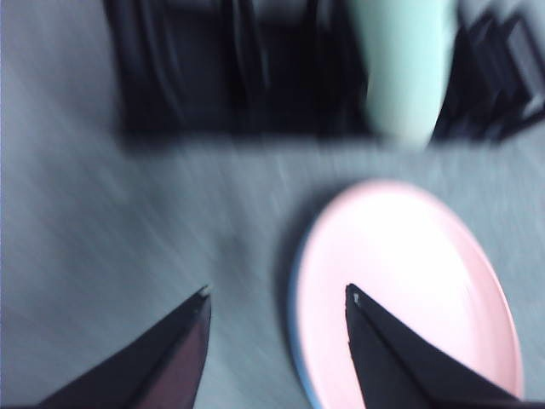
What distance is the pink plate at (409, 290) from the camera at? Tell me briefly.
=> 0.319 meters from the camera.
Check whether the distance from the camera to the surface at (269, 191) is below 0.4 meters.
=> yes
Checking: how far is the surface at (20, 37) from my camera right now? Answer in a sentence.
=> I'd estimate 0.253 meters.
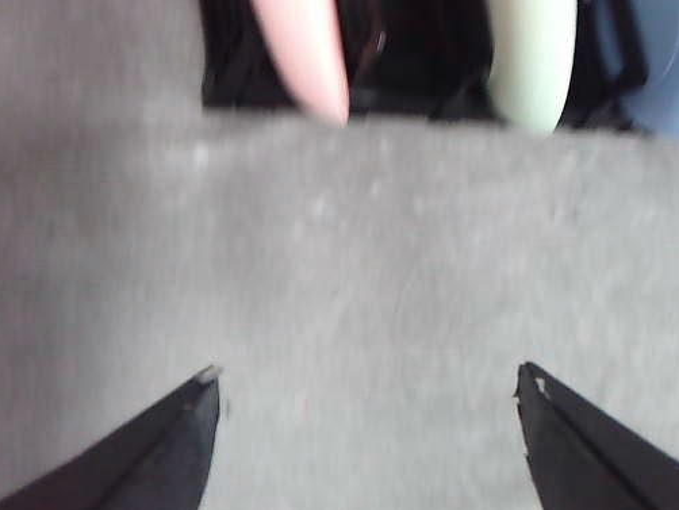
What distance is the rack at (401, 61) from the camera at? Tell me briefly.
=> 0.421 meters from the camera.
Check whether the distance from the camera to the surface at (380, 104) is below 0.2 meters.
=> no
Checking: how far is the surface at (19, 337) from my camera right now? Answer in a sentence.
=> I'd estimate 0.296 meters.
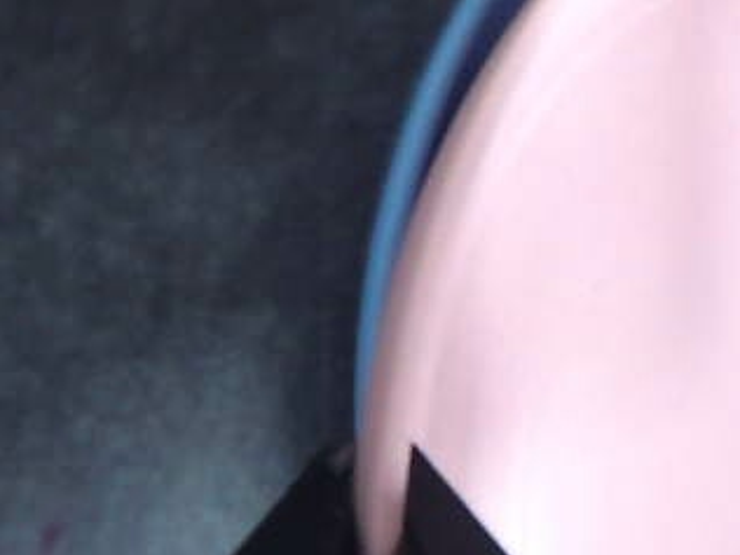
What distance is the surface at (284, 144) from the camera at? Tell me briefly.
=> 0.159 meters from the camera.
Check whether the distance from the camera to the surface at (558, 467) is below 0.23 meters.
=> yes
Checking: how far is the surface at (581, 172) from my camera right now? Answer in a sentence.
=> I'd estimate 0.172 meters.
